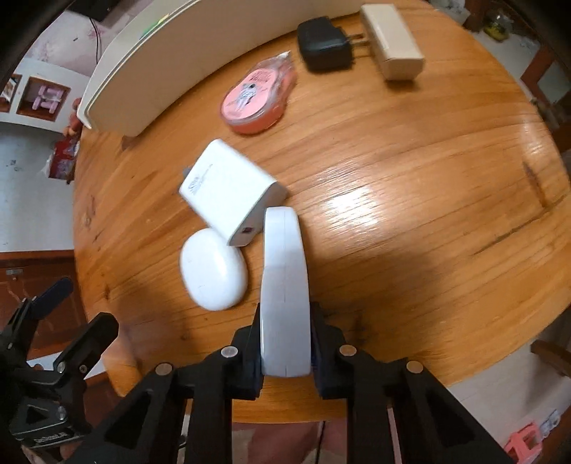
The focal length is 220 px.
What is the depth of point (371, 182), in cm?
11.7
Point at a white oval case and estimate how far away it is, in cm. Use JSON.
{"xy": [214, 273], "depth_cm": 12.6}
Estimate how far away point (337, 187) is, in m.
0.123
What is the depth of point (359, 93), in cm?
11.5
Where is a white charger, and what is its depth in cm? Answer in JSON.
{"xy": [230, 194], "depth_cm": 11.5}
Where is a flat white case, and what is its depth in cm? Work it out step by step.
Location: (284, 285)
Endpoints: (260, 292), (309, 291)
Span in pixels = √((309 − 260)² + (292 − 291)²) = 49 px
True span ≈ 2.0 cm
Distance from the camera = focal length × true span / span in pixels = 220 × 2.0 / 49 = 9.0 cm
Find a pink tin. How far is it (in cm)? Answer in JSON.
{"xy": [259, 98], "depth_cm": 11.9}
